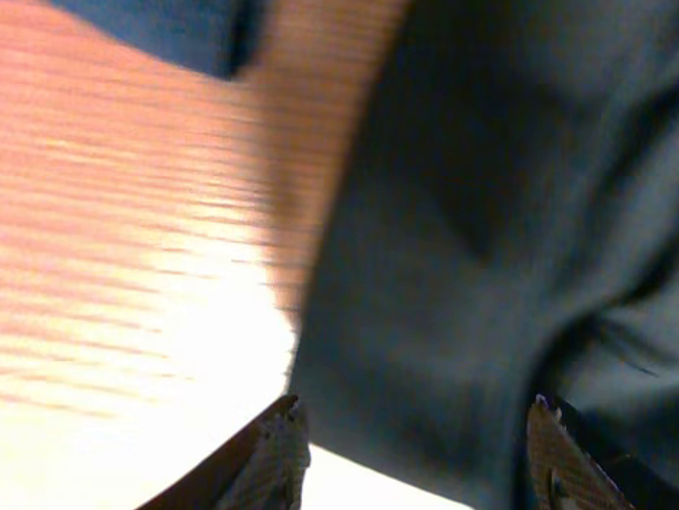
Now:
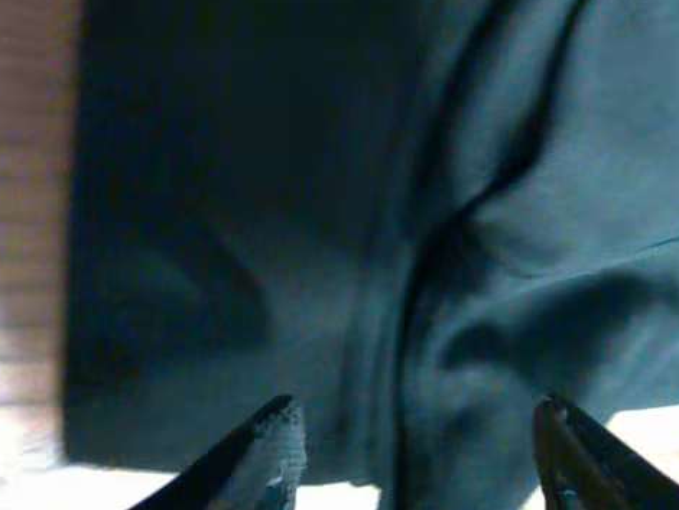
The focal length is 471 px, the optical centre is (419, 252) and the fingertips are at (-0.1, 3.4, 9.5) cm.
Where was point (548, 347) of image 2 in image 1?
[661, 434]
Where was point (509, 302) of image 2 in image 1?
[627, 389]
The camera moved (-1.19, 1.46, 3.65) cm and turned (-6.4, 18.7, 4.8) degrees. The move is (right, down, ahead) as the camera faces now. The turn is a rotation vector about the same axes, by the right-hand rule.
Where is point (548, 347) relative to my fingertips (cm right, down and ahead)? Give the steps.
Match in image 1: (661, 434)
Lens distortion: small
Corrected for the turn = (661, 434) rotated by (6.4, -18.7, -4.8) degrees = (495, 348)
Disparity in x = 495 - 548 = -53 px
Pixels from centre = 495 - 419 = 76 px
Depth = (focal length * move right - pixels from centre * move ahead) / disparity = (471 * (-1.19) - 76 * 3.65) / (-53) = (-560.49 - 277.4) / (-53) = -837.89 / (-53) = 15.8 cm
Right of the camera = (x - centre x) * depth / focal length = (548 - 419) * 15.8 / 471 = 4.3 cm
Down from the camera = (y - centre y) * depth / focal length = (347 - 252) * 15.8 / 471 = 3.2 cm
From the fingertips = (right, down, depth) - fingertips = (4.3, 3.2, 15.8) - (-0.1, 3.4, 9.5) = (4.4, -0.2, 6.3) cm
Between the fingers? no
